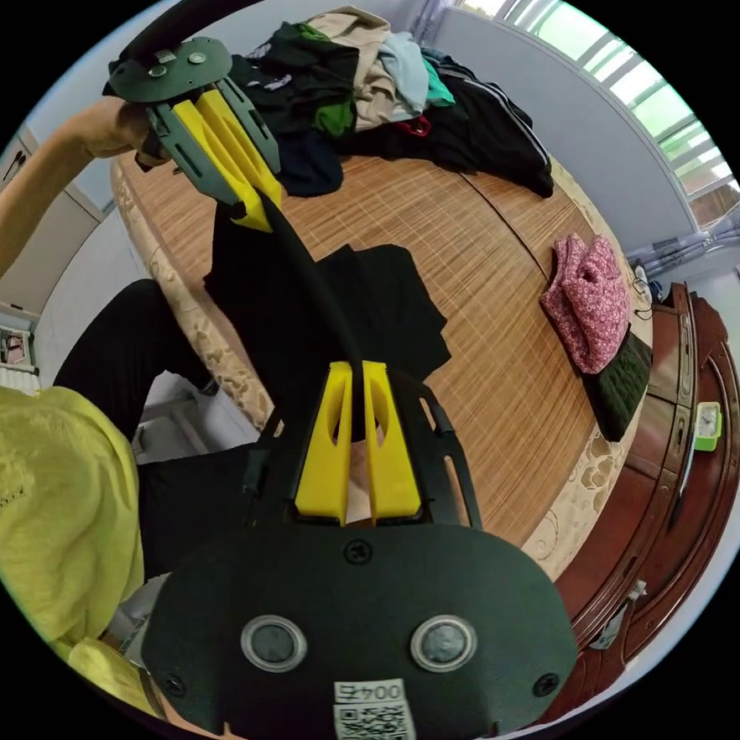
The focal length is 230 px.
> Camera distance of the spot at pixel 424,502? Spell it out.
six centimetres
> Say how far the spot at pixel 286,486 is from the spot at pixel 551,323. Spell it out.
sixty-five centimetres
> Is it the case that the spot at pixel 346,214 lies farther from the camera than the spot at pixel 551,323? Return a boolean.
false
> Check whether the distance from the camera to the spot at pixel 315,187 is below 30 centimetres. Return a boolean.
false
